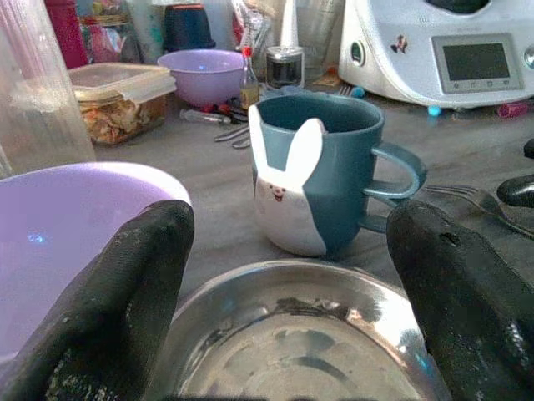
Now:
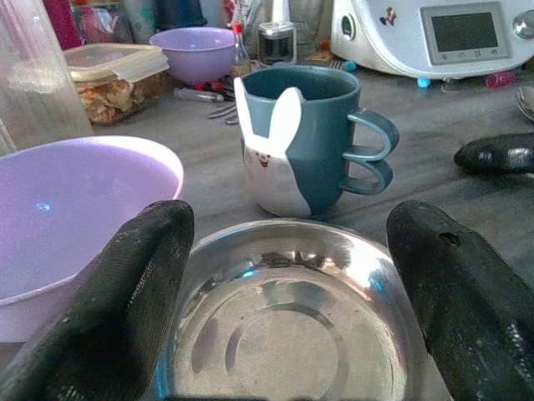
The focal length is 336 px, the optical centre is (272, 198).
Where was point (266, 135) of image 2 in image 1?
[282, 168]
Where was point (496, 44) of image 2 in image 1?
[507, 75]
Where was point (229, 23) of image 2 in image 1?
[237, 46]
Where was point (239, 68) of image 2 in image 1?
[248, 91]
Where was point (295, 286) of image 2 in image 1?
[313, 338]
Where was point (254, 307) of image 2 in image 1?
[267, 361]
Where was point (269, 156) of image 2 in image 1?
[284, 190]
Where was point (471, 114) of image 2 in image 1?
[485, 145]
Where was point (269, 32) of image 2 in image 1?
[277, 56]
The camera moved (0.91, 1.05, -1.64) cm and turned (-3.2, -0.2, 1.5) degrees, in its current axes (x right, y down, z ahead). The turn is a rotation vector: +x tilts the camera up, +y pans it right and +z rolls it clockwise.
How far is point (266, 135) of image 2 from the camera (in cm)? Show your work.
Match in image 1: (282, 168)
Lens distortion: small
With the camera's turn undone = (282, 168) rotated by (3.2, 0.2, -1.5) degrees = (282, 149)
Shift in x = 282 - 266 = 16 px
Pixels from centre = 282 - 272 = 10 px
Depth = (focal length * move right - pixels from centre * move ahead) / shift = (336 * 0.91 - 10 * (-1.64)) / 16 = (305.76 - (-16.4)) / 16 = 322.16 / 16 = 20.1 cm
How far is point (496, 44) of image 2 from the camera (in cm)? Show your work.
Match in image 1: (507, 75)
Lens distortion: small
With the camera's turn undone = (507, 75) rotated by (3.2, 0.2, -1.5) degrees = (511, 47)
Shift in x = 511 - 496 = 15 px
Pixels from centre = 511 - 272 = 239 px
Depth = (focal length * move right - pixels from centre * move ahead) / shift = (336 * 0.91 - 239 * (-1.64)) / 15 = (305.76 - (-391.96)) / 15 = 697.72 / 15 = 46.5 cm
